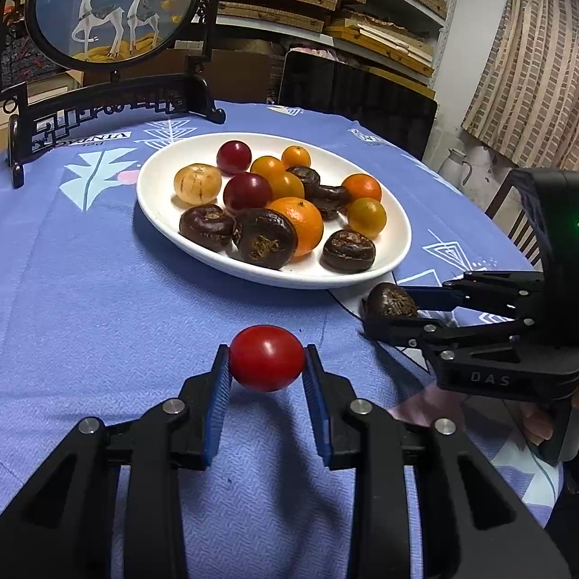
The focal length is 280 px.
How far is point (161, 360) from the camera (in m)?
0.144
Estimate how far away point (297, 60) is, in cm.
91.4
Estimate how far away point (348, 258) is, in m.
0.199
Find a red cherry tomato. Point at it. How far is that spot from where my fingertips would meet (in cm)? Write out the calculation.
Where the fingertips would meet: at (265, 357), depth ≈ 13.1 cm
Red cherry tomato: at (267, 358), depth ≈ 10.5 cm
Ahead = object depth - fingertip depth = 10.5 - 13.1 = -2.6 cm
Right of the fingertips ≈ 0.1 cm
Down from the fingertips ≈ -0.7 cm
Distance = √(ahead² + right² + down²) = √((-2.6)² + 0.1² + (-0.7)²) = 2.7 cm
